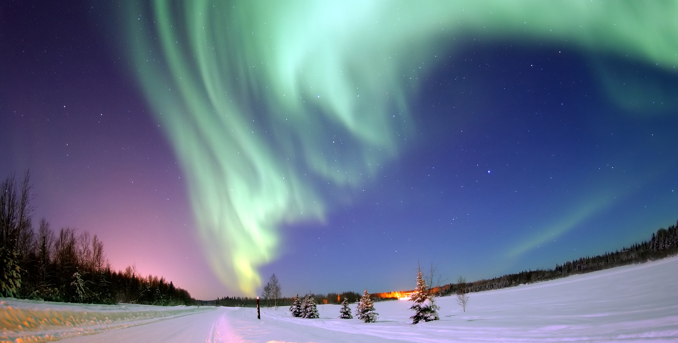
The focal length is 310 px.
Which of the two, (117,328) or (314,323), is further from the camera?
(314,323)

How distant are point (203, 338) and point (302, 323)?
464 inches

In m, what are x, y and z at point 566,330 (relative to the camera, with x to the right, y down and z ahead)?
(10.61, 7.38, 14.25)

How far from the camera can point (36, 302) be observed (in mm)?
20078

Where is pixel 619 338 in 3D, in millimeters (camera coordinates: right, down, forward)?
(10028, 5975, 10945)

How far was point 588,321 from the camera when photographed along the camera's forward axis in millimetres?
16688

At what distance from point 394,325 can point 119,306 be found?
34377 millimetres

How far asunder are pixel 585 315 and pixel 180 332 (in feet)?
83.9

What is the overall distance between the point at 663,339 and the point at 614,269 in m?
88.5

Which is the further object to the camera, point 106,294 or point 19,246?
point 106,294

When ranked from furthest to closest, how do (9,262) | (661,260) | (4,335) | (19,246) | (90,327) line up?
1. (661,260)
2. (19,246)
3. (9,262)
4. (90,327)
5. (4,335)

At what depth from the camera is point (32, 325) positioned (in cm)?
1526

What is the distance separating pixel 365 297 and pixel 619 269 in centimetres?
7486

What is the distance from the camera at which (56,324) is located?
57.0 feet

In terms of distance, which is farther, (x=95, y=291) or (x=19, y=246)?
(x=95, y=291)

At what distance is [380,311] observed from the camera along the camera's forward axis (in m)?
55.4

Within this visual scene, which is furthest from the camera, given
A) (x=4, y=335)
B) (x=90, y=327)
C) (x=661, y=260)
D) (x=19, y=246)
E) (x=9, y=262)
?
(x=661, y=260)

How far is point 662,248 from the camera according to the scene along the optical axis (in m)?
76.1

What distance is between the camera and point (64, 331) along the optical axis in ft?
51.3

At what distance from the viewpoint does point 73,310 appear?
2055 cm

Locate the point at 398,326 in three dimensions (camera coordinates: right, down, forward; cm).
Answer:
(415, 1090, 2147)

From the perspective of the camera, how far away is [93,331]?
55.3 ft

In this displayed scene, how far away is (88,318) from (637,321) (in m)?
32.2
